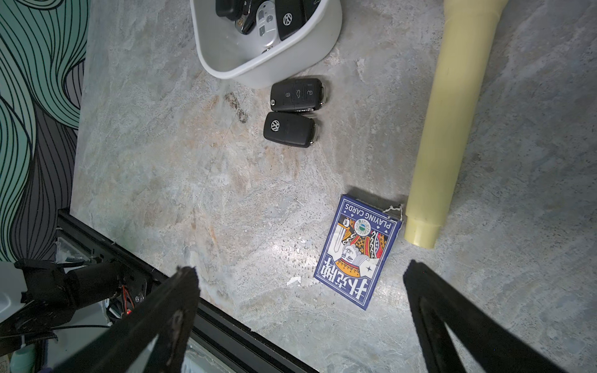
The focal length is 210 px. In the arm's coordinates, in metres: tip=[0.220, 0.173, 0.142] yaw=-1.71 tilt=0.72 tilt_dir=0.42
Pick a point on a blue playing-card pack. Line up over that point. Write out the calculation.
Blue playing-card pack: at (356, 252)
Spot straight below the gripper: (354, 257)
Offset right in the picture ≈ 0.003 m
Offset up in the picture ≈ 0.003 m
Picture right, in the arm's axes = (cos(yaw), sin(yaw)) = (cos(-1.71), sin(-1.71)) = (-0.139, -0.990)
Picture up, in the arm's axes = (-sin(yaw), cos(yaw)) = (0.990, -0.139)
Move = offset right × picture right + offset up × picture up = 0.003 × (-0.139, -0.990) + 0.003 × (0.990, -0.139) = (0.003, -0.003) m
Goal = tip + move = (0.220, 0.173) + (0.003, -0.003) = (0.223, 0.170) m
Distance to move = √(0.003² + (-0.003)²) = 0.004 m
Lined up already (within 0.02 m)? 0.004 < 0.02, so yes
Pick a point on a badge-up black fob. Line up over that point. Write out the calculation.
Badge-up black fob: at (289, 128)
Spot straight below the gripper: (354, 257)
Offset right in the picture ≈ -0.072 m
Offset up in the picture ≈ 0.131 m
Picture right, in the arm's axes = (cos(yaw), sin(yaw)) = (cos(-1.71), sin(-1.71)) = (-0.139, -0.990)
Picture up, in the arm's axes = (-sin(yaw), cos(yaw)) = (0.990, -0.139)
Move = offset right × picture right + offset up × picture up = -0.072 × (-0.139, -0.990) + 0.131 × (0.990, -0.139) = (0.140, 0.053) m
Goal = tip + move = (0.220, 0.173) + (0.140, 0.053) = (0.360, 0.226) m
Distance to move = √(0.140² + 0.053²) = 0.150 m
Lined up already (within 0.02 m)? 0.150 ≥ 0.02, so no
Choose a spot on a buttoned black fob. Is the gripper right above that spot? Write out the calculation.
Buttoned black fob: at (297, 94)
Spot straight below the gripper: (354, 257)
Offset right in the picture ≈ -0.061 m
Offset up in the picture ≈ 0.166 m
Picture right, in the arm's axes = (cos(yaw), sin(yaw)) = (cos(-1.71), sin(-1.71)) = (-0.139, -0.990)
Picture up, in the arm's axes = (-sin(yaw), cos(yaw)) = (0.990, -0.139)
Move = offset right × picture right + offset up × picture up = -0.061 × (-0.139, -0.990) + 0.166 × (0.990, -0.139) = (0.173, 0.037) m
Goal = tip + move = (0.220, 0.173) + (0.173, 0.037) = (0.393, 0.210) m
Distance to move = √(0.173² + 0.037²) = 0.177 m
Lined up (within 0.02 m)? 0.177 ≥ 0.02, so no
